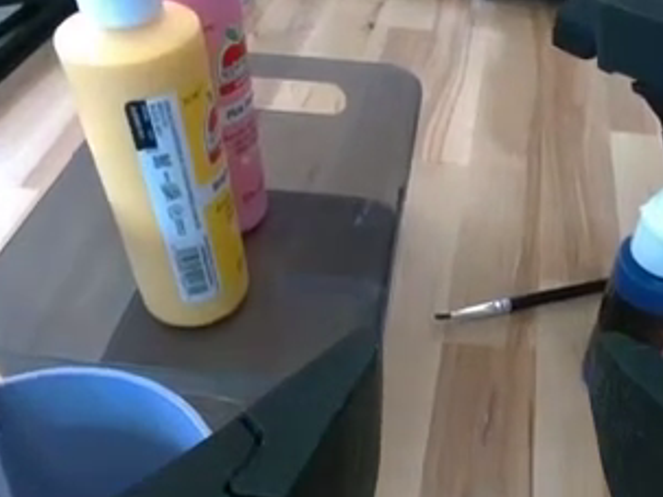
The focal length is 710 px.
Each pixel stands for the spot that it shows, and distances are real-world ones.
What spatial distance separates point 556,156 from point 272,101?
0.585ft

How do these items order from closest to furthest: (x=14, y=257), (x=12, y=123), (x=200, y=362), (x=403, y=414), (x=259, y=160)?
(x=14, y=257) → (x=403, y=414) → (x=200, y=362) → (x=259, y=160) → (x=12, y=123)

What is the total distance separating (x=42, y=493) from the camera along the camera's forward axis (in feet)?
0.579

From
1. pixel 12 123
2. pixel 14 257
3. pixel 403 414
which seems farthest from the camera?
pixel 12 123

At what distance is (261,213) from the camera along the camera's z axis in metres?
0.392

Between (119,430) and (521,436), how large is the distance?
7.05 inches

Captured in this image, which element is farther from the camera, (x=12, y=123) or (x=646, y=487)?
(x=12, y=123)

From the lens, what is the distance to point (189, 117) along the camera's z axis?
10.62 inches

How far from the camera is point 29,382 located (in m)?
0.165

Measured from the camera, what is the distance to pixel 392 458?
0.288 m

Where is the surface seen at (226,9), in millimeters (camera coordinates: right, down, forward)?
(-43, -101, 309)

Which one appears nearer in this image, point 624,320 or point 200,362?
point 624,320

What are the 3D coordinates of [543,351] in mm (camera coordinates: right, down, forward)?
(100, 48, 322)

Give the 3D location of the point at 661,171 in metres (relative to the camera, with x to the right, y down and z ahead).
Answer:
(0.205, -0.048, 0.417)

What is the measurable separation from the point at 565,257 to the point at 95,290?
236mm

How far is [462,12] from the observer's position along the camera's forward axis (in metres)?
0.579

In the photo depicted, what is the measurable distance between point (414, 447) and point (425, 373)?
0.039 meters

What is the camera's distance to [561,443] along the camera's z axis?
0.941 feet

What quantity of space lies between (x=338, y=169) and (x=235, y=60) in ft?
0.325

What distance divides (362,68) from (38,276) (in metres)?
0.177

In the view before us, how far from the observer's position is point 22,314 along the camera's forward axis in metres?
0.278

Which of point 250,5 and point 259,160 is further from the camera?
point 250,5

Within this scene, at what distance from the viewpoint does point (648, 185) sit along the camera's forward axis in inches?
16.00
